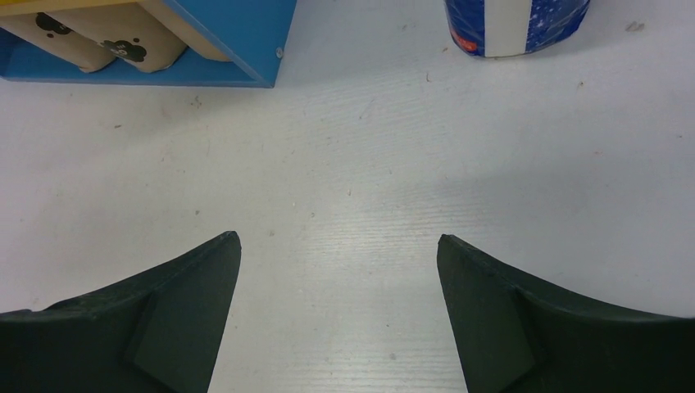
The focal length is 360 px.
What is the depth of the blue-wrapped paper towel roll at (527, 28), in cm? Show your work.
Real span ≈ 9.0 cm
Opposite edges: (450, 28), (577, 28)
Span in pixels = 577 - 450 = 127 px
Distance = focal length · real span / span in pixels = 360 · 9.0 / 127 = 25.5 cm
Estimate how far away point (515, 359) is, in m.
0.083
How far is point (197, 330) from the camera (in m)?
0.105
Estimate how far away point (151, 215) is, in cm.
38.5
